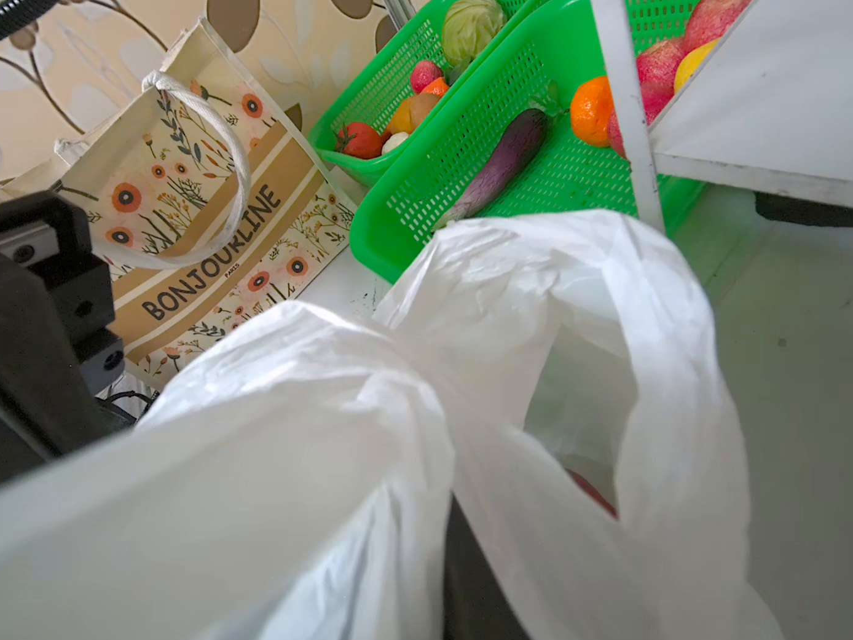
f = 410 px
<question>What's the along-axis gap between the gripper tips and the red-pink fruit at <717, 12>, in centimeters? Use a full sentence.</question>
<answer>Ignoring sideways offset, the red-pink fruit at <717, 12> is ahead of the fingertips along the gripper's axis by 30.3 cm.</answer>
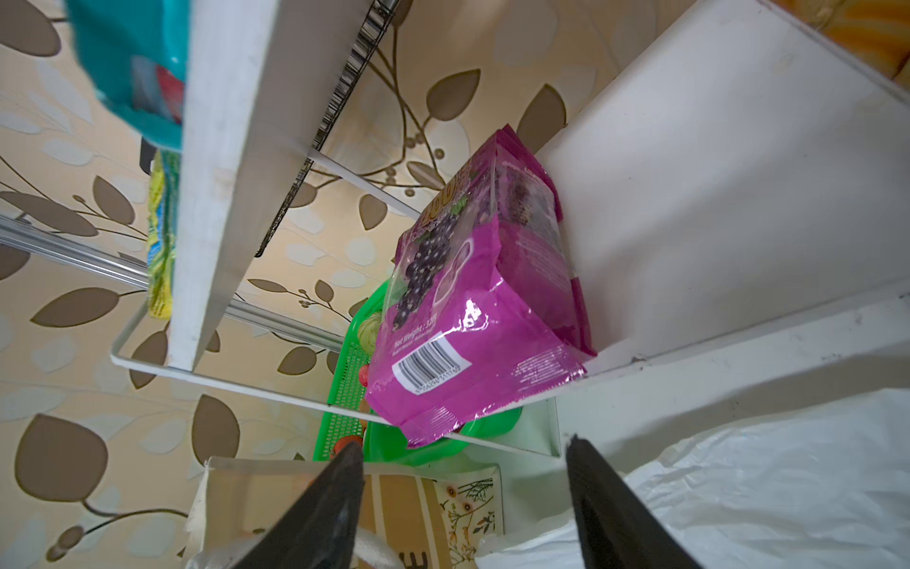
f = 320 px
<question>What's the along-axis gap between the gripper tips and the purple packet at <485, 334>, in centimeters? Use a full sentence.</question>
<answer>Ignoring sideways offset, the purple packet at <485, 334> is ahead of the fingertips along the gripper's axis by 5.7 cm.</answer>
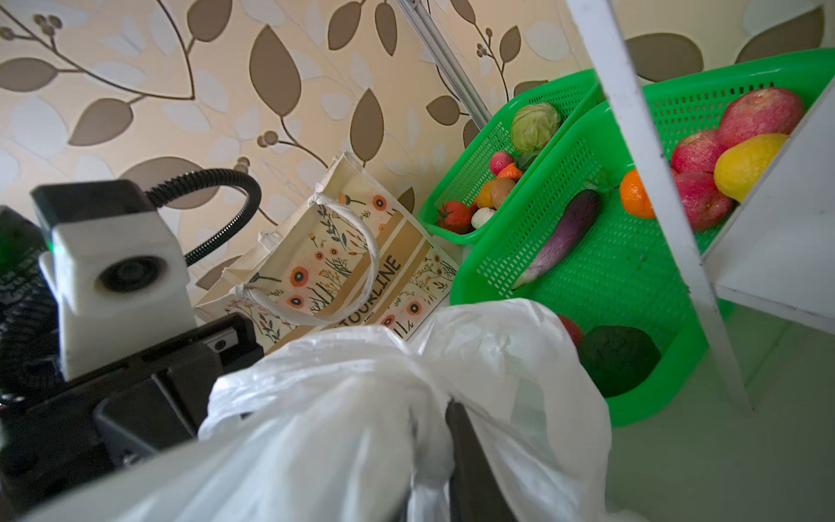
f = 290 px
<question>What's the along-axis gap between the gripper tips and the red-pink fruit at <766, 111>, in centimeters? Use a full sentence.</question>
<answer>Ignoring sideways offset, the red-pink fruit at <766, 111> is ahead of the fingertips along the gripper's axis by 21.8 cm.</answer>
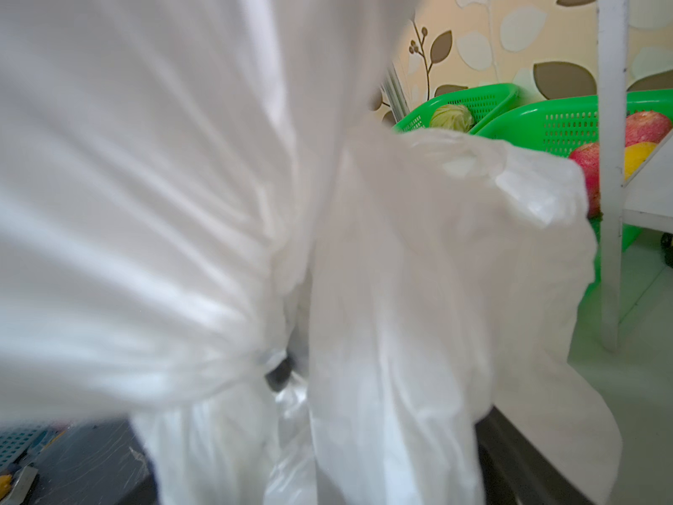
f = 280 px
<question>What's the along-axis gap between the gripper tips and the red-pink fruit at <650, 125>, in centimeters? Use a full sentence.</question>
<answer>Ignoring sideways offset, the red-pink fruit at <650, 125> is ahead of the fingertips along the gripper's axis by 27.3 cm.</answer>
